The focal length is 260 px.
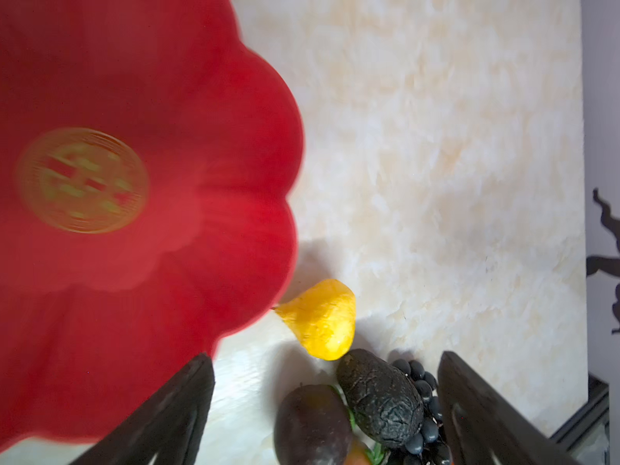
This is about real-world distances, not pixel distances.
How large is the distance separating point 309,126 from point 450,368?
19.1 cm

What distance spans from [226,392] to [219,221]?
0.126 meters

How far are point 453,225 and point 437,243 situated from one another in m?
0.032

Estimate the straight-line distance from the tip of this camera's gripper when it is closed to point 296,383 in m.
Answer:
0.159

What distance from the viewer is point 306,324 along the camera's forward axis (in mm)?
185

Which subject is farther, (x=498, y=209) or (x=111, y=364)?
(x=498, y=209)

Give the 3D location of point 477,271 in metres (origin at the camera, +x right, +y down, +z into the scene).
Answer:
(0.212, 0.045, 0.322)

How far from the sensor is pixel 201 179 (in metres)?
0.191

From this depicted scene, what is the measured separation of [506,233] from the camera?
1.118ft

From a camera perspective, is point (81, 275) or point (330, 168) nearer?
point (81, 275)

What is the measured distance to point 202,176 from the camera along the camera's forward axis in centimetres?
19.1

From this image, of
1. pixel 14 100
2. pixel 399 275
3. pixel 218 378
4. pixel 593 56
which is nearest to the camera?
pixel 14 100

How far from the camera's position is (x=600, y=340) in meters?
0.489

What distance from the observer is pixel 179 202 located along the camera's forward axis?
185mm

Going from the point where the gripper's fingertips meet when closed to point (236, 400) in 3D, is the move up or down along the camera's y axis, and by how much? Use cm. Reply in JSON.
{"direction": "down", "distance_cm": 7.8}

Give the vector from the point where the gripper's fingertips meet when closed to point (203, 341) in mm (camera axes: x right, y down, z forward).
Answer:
(-68, 14, 64)

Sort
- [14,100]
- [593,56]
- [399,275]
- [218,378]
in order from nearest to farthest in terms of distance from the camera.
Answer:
1. [14,100]
2. [218,378]
3. [399,275]
4. [593,56]

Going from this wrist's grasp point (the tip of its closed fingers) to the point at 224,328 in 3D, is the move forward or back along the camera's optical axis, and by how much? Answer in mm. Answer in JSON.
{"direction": "forward", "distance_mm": 66}

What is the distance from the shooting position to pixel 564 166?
15.35 inches

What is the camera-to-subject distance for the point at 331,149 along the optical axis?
23.0 cm

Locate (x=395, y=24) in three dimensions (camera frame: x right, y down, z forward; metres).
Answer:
(0.086, -0.193, 0.249)

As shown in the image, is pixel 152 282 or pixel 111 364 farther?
pixel 152 282

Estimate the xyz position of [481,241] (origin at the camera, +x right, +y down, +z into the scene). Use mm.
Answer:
(219, 11, 322)

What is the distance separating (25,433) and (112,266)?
0.266ft

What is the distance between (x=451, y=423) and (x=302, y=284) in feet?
0.505

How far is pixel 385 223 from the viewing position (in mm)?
261

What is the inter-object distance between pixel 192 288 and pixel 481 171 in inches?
13.38
